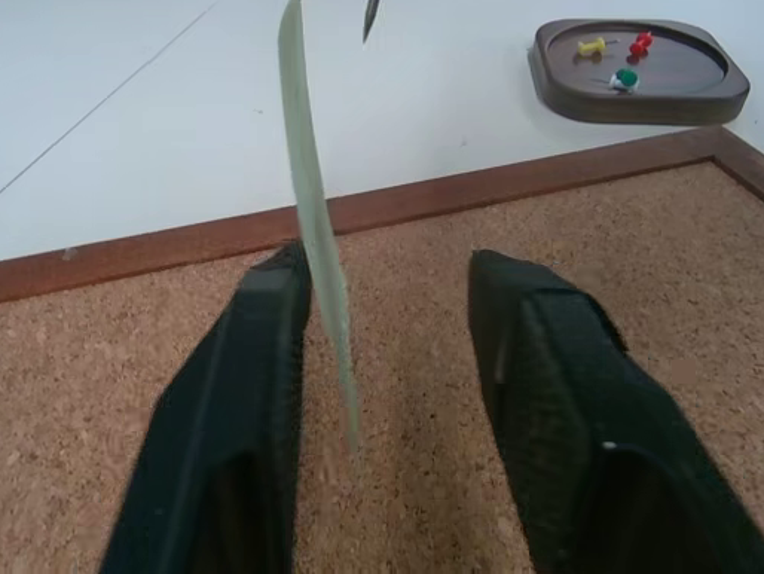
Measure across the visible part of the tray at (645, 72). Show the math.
Real span: about 9.4 cm
Edges: (531, 72), (740, 72)
Apparent span = 740 - 531 = 209 px
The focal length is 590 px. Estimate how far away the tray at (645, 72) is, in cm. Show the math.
Depth = focal length * real span / apparent span = 590 * 9.4 / 209 = 26.5 cm
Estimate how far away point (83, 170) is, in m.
0.261
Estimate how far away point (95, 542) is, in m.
0.127
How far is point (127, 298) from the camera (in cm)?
18.4
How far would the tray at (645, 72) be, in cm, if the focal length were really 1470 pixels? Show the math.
Depth = focal length * real span / apparent span = 1470 * 9.4 / 209 = 66.1 cm
